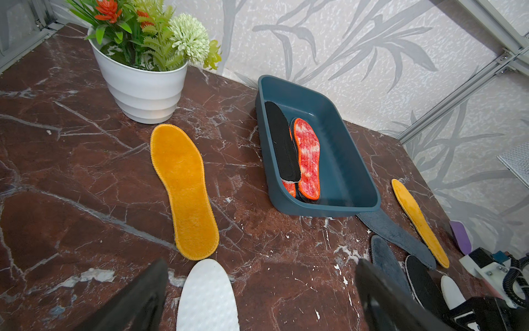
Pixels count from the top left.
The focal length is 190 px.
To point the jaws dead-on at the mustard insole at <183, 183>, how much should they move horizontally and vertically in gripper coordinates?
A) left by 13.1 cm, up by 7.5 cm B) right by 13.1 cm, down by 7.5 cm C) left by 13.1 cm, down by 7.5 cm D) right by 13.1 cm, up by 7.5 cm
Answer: C
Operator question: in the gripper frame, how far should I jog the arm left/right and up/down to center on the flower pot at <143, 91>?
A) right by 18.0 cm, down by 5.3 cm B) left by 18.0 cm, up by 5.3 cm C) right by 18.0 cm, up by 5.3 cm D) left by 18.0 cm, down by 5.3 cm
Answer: B
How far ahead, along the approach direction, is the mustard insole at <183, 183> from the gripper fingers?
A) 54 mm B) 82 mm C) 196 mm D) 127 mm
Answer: C
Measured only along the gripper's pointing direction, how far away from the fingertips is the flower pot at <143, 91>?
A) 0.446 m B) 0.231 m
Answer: B
